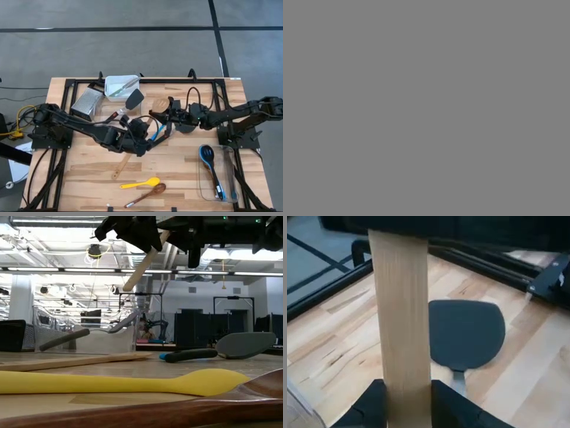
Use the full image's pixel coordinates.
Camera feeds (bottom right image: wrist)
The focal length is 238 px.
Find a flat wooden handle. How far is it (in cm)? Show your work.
Location: (406, 392)
Edges: (381, 355), (429, 353)
Apparent span = √((429 - 381)² + (355 - 353)²) = 48 px
Real span ≈ 1.9 cm
Distance from the camera = focal length · real span / apparent span = 238 · 1.9 / 48 = 9.4 cm
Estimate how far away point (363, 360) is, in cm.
39.1
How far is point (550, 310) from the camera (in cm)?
43.6
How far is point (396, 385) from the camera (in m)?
0.099
